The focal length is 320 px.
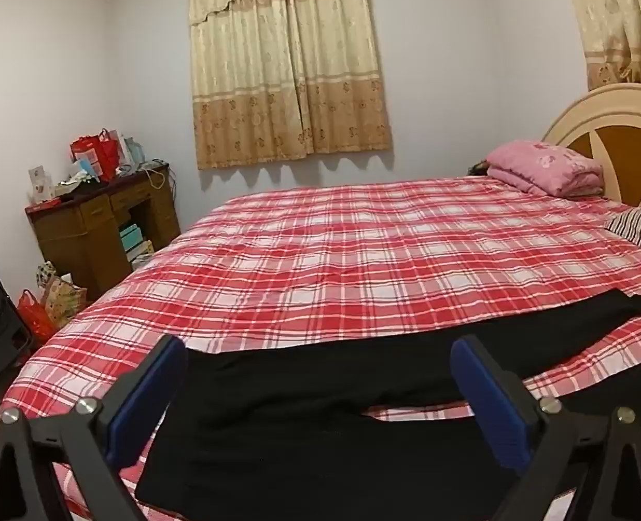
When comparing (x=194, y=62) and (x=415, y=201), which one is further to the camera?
(x=194, y=62)

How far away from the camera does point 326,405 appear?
1.179ft

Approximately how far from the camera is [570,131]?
1226mm

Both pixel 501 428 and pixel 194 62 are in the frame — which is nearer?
pixel 501 428

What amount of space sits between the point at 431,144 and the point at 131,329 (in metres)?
2.343

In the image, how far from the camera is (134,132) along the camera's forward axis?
235.0cm

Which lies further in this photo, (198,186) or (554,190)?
(198,186)

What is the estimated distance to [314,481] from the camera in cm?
27.9

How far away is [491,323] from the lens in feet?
1.568

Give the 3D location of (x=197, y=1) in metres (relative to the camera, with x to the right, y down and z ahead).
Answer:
(-1.005, -2.098, 1.803)

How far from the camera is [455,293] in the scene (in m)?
0.585

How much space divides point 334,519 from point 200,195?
266.6 centimetres

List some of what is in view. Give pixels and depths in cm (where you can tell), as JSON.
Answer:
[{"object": "bed", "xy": [378, 256], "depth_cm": 78.3}, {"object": "pink folded blanket", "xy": [549, 168], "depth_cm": 107.2}, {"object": "black pants", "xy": [306, 453], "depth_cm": 31.2}, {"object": "headboard", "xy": [638, 121]}]

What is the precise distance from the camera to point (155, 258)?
0.899 metres

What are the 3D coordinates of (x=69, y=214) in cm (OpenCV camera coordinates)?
(-149.5, -25.4, 144.2)

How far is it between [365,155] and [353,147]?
0.128 m

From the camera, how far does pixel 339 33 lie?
190.6 cm

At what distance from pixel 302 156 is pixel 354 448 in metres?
2.172
